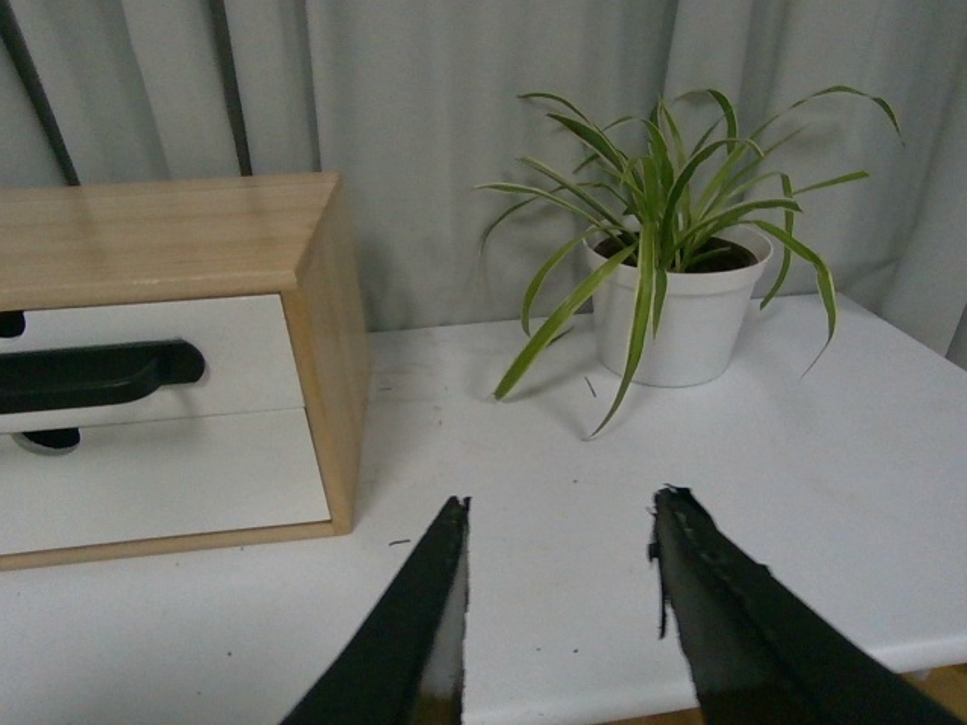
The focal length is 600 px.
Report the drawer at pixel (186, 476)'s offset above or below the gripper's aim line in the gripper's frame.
Go 7.7 inches down.

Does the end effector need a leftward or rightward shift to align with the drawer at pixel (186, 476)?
The answer is left.

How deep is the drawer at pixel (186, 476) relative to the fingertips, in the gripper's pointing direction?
9.4 inches ahead.

